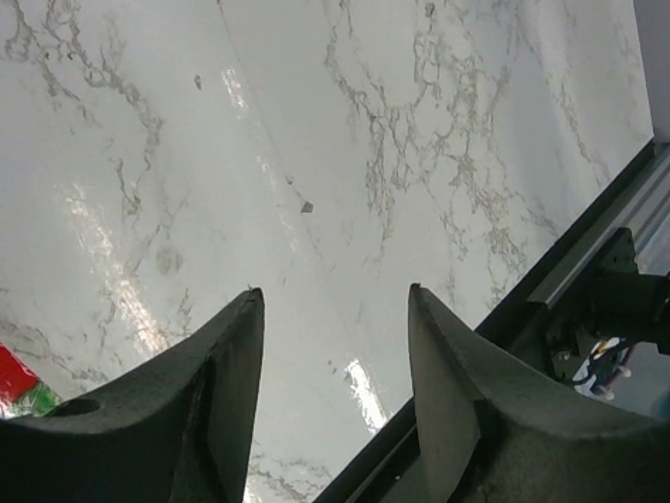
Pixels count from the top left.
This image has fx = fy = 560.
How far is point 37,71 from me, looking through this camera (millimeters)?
217
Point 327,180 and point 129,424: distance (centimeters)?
26.5
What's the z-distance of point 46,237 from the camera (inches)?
8.8
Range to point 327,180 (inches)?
12.6
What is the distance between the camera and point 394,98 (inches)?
13.9
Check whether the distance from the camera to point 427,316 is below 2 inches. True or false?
False
